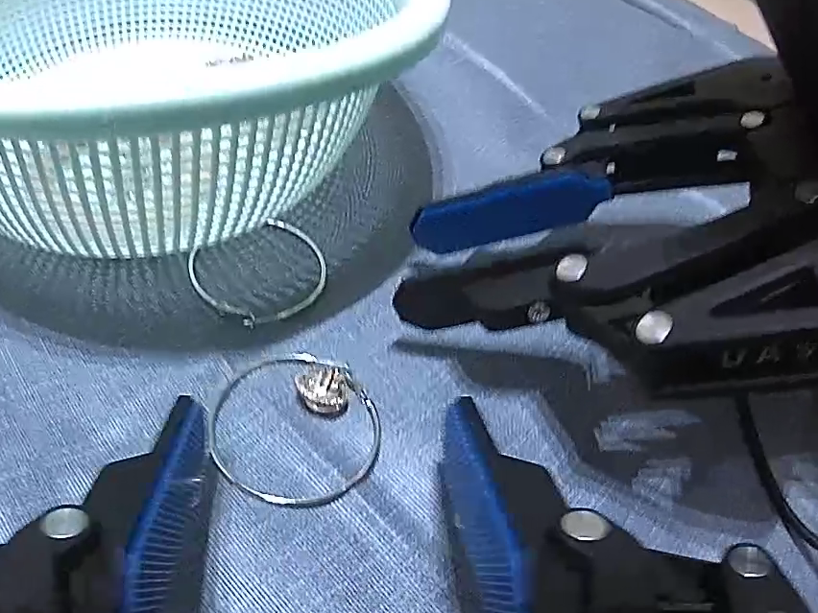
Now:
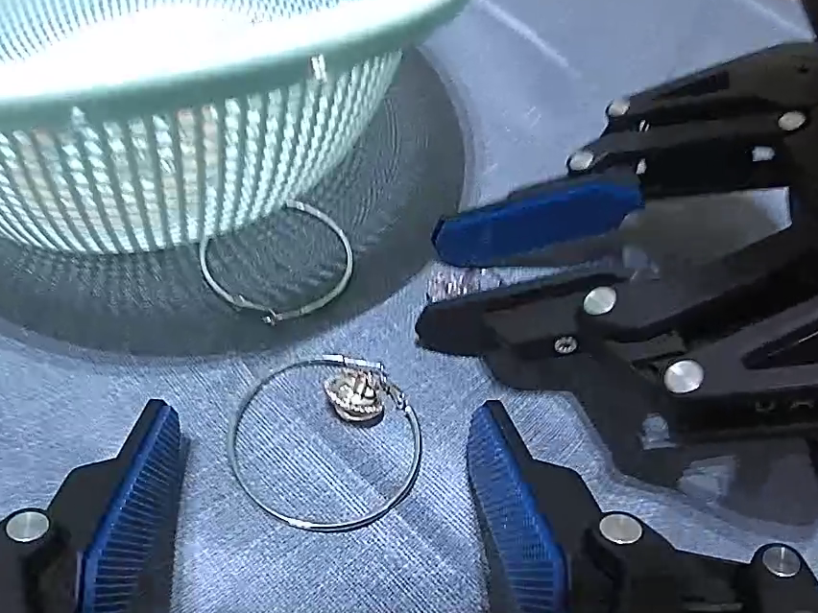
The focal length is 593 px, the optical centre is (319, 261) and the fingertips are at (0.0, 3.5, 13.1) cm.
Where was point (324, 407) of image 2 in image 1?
[294, 400]
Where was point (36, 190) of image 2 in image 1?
[50, 195]
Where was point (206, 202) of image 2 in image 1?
[199, 215]
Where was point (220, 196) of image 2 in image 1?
[211, 210]
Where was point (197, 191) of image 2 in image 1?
[191, 204]
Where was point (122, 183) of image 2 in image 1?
[127, 193]
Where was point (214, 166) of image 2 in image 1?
[207, 182]
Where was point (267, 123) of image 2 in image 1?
[255, 146]
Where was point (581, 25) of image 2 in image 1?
[548, 65]
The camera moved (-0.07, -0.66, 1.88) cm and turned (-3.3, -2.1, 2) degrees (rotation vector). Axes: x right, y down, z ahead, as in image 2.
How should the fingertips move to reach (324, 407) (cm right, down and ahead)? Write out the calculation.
In image 1: (294, 400)
Lens distortion: small
Without the rotation = (294, 400) rotated by (3.3, 2.1, -2) degrees = (320, 365)
Disparity in y = 365 - 407 = -42 px
Pixels from centre = 365 - 261 = 104 px
Depth = (focal length × move down - pixels from centre × move ahead) / disparity = (593 × (-0.66) - 104 × 1.88) / (-42) = (-391.38 - 195.52) / (-42) = -586.9 / (-42) = 14.0 cm
Right of the camera = (x - centre x) × depth / focal length = (324 - 319) × 14.0 / 593 = 0.1 cm
Down from the camera = (y - centre y) × depth / focal length = (407 - 261) × 14.0 / 593 = 3.4 cm
From the fingertips = (right, down, depth) - fingertips = (0.1, 3.4, 14.0) - (0.0, 3.5, 13.1) = (0.1, -0.1, 0.9) cm
Between the fingers? maybe
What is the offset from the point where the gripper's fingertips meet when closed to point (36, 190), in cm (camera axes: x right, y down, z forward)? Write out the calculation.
In image 1: (50, 195)
Lens distortion: noticeable, but triangulation still works here
Without the rotation = (50, 195) rotated by (3.3, 2.1, -2) degrees = (71, 171)
Disparity in x = 71 - 36 = 35 px
Pixels from centre = 71 - 319 = -248 px
Depth = (focal length × move right - pixels from centre × move ahead) / disparity = (593 × (-0.07) - (-248) × 1.88) / 35 = (-41.51 - (-466.24)) / 35 = 424.73 / 35 = 12.1 cm
Right of the camera ≈ -6.3 cm
Down from the camera ≈ -1.6 cm
From the fingertips = (right, down, depth) - fingertips = (-6.3, -1.6, 12.1) - (0.0, 3.5, 13.1) = (-6.3, -5.1, -1.0) cm
Between the fingers? no
